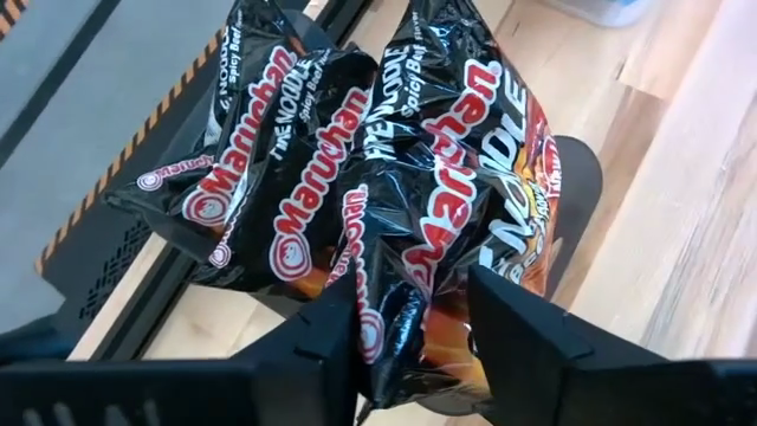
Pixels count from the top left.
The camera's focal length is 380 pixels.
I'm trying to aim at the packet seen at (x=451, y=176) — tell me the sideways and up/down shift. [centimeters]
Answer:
0.8 right / 3.1 up
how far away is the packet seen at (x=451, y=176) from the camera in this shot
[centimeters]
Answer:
9.8
